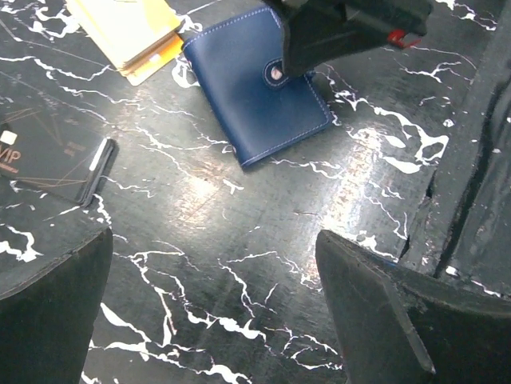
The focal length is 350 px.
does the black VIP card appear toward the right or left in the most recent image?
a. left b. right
a.

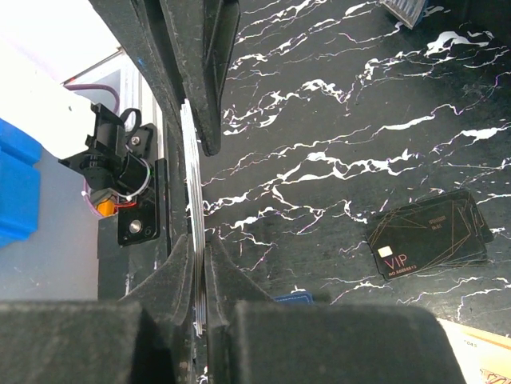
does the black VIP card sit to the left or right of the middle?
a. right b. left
a.

